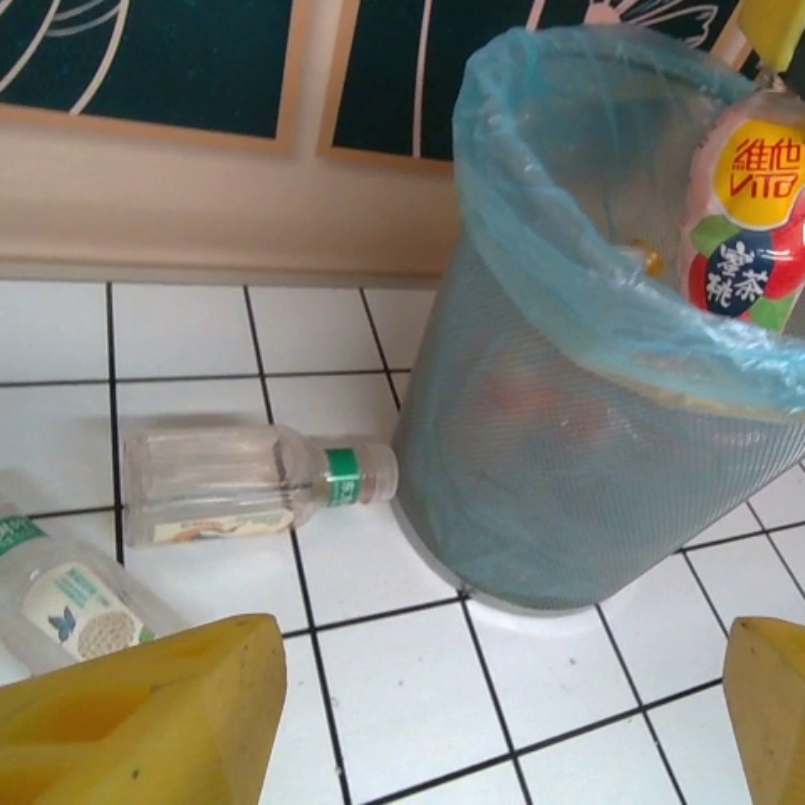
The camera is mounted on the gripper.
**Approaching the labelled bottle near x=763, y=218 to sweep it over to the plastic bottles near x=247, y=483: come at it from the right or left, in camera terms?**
Right

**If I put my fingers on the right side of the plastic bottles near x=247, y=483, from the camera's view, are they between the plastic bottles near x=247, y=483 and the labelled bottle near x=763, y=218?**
Yes

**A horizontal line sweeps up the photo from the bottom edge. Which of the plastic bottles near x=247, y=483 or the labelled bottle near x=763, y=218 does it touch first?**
The plastic bottles

